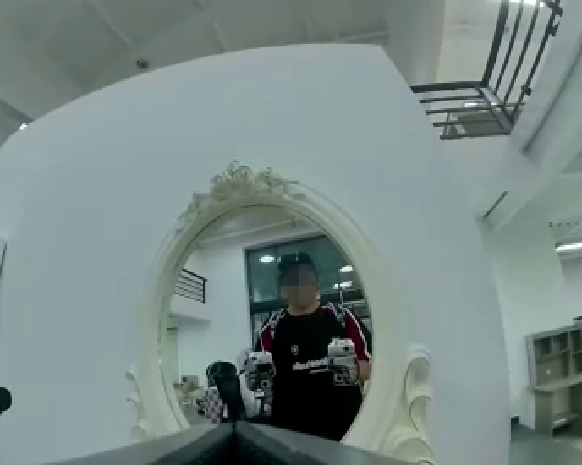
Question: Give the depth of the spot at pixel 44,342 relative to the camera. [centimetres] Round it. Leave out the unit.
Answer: 56

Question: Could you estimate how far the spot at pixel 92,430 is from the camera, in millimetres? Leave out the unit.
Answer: 409

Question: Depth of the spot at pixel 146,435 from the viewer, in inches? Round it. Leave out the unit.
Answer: 15

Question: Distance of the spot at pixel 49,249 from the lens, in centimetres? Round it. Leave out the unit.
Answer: 72

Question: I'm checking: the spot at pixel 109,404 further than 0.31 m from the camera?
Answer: yes

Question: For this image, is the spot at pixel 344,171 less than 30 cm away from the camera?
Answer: no

